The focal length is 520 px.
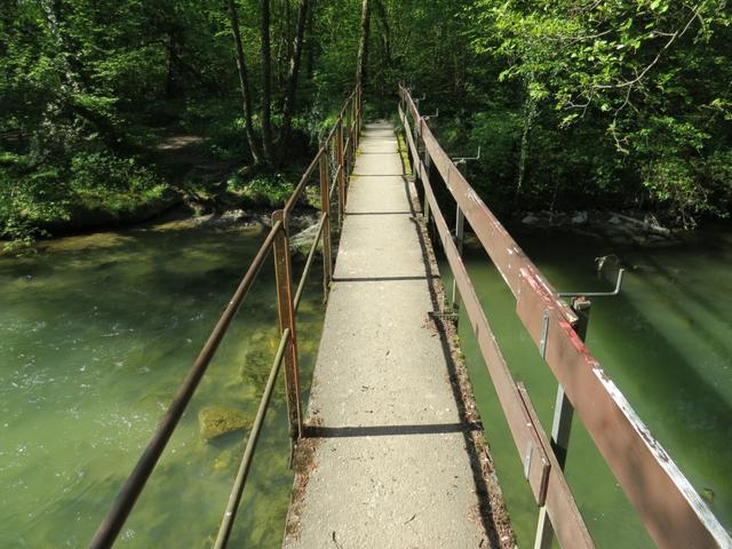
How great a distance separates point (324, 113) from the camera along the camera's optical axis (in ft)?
57.4

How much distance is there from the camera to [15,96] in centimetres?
1224

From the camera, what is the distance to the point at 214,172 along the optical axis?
16.1 meters

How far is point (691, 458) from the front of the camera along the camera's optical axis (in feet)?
19.3

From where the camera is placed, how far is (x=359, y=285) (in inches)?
197

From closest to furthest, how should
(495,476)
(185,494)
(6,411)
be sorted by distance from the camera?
1. (495,476)
2. (185,494)
3. (6,411)

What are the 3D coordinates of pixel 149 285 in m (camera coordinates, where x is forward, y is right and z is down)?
(10.19, -4.24, 0.21)

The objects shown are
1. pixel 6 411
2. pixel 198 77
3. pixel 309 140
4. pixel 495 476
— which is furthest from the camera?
pixel 198 77

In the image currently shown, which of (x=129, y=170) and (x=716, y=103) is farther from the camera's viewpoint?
(x=129, y=170)

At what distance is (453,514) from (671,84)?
11659 millimetres

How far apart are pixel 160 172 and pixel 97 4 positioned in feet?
15.8

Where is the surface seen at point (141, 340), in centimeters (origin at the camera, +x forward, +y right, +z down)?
(813, -351, 103)

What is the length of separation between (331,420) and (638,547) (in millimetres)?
3536

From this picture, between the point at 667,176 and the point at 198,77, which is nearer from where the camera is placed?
the point at 667,176

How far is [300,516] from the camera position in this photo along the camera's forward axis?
249 cm

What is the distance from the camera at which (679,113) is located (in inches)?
456

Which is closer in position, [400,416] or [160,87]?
[400,416]

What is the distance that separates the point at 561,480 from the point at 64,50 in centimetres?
1611

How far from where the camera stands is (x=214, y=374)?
7.22 meters

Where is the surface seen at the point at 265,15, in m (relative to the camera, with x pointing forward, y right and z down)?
(13.29, -2.55, -6.61)

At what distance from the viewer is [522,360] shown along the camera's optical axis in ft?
24.9

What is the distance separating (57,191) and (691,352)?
1395 cm

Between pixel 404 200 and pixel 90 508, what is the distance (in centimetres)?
553
